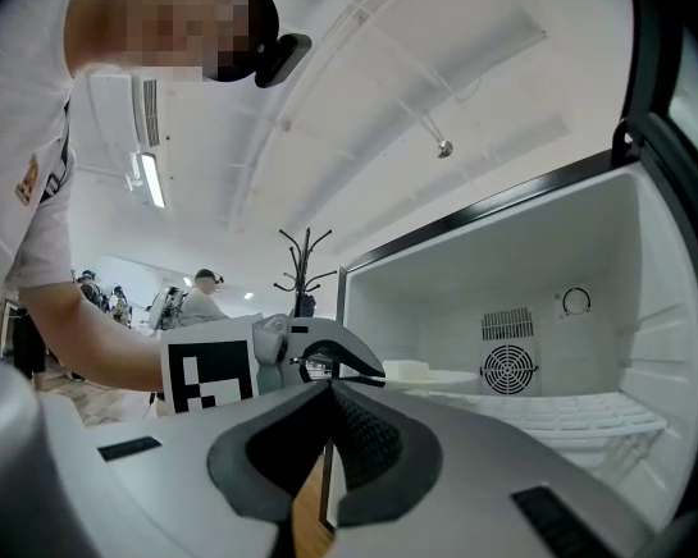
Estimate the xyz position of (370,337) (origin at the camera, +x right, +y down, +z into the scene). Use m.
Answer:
(0.043, 0.114, 0.369)

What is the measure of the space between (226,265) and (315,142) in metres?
4.21

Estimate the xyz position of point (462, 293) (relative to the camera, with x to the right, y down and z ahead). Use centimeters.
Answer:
(22.1, 2.8, 35.2)

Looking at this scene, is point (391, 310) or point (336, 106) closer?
point (391, 310)

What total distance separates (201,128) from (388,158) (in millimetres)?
3242

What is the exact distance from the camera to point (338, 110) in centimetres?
235.4

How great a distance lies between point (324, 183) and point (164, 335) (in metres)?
4.20

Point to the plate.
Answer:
(451,376)

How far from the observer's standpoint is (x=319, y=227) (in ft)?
16.67

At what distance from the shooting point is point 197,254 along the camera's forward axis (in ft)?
15.10

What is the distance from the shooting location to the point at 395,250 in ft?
0.93

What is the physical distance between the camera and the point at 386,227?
5.02 m

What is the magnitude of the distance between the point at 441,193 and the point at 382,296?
4.37 meters

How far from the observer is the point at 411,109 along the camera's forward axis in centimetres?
204.4

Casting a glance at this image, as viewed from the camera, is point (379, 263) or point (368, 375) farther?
point (379, 263)

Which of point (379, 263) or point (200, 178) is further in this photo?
point (200, 178)

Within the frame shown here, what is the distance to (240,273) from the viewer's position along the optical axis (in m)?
5.17

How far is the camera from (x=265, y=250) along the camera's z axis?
5.47 m
